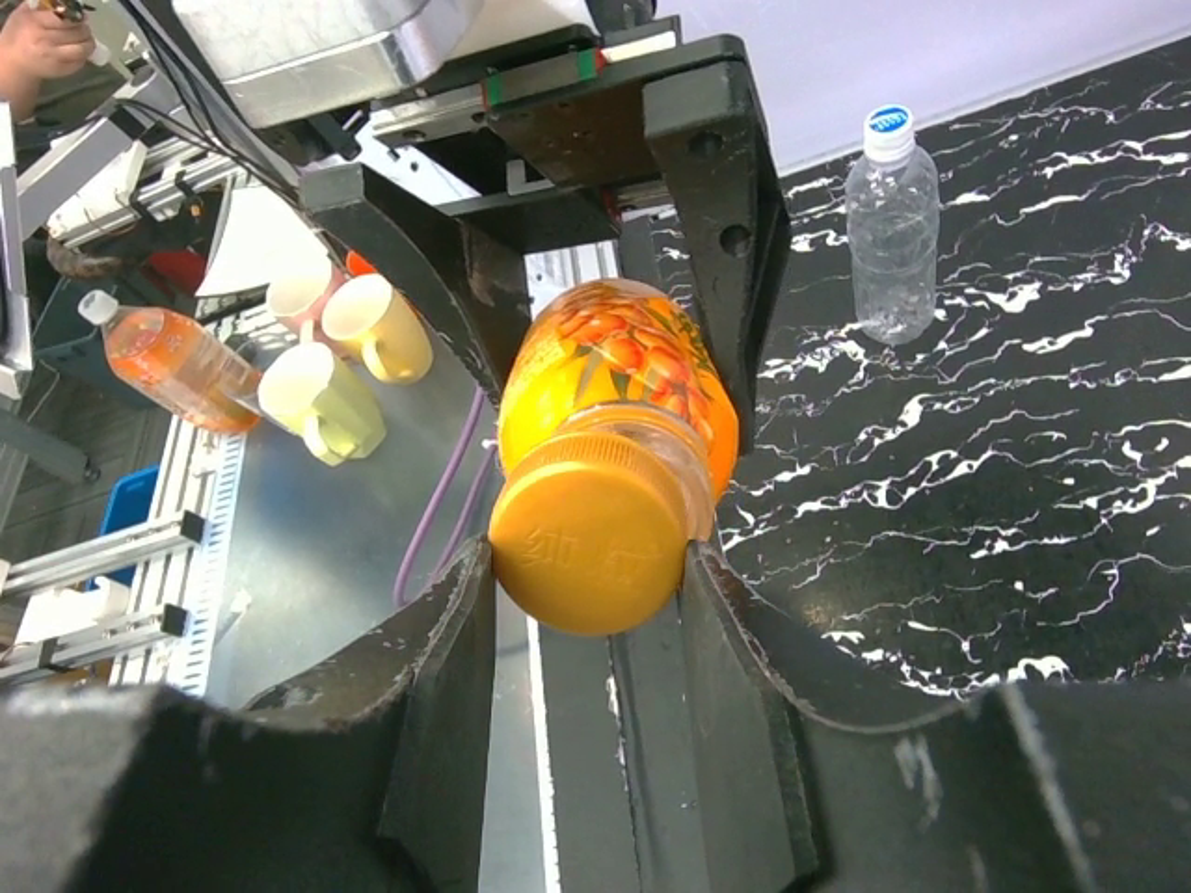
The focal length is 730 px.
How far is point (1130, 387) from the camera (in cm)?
54.6
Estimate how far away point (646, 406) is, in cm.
16.1
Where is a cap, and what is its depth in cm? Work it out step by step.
Location: (588, 516)
Endpoints: (588, 432), (588, 633)
Size in pixels = 633 - 432 = 201 px
Real size ≈ 3.9 cm
Depth = focal length * real size / size in pixels = 730 * 3.9 / 201 = 14.2 cm
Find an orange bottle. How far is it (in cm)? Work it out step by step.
Location: (162, 354)
Endpoints: (146, 394), (195, 322)
Size in pixels = sqrt((195 - 146)^2 + (394 - 322)^2) = 87 px
Real size ≈ 9.3 cm
Depth = focal length * real size / size in pixels = 730 * 9.3 / 87 = 78.0 cm
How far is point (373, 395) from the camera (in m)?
0.752
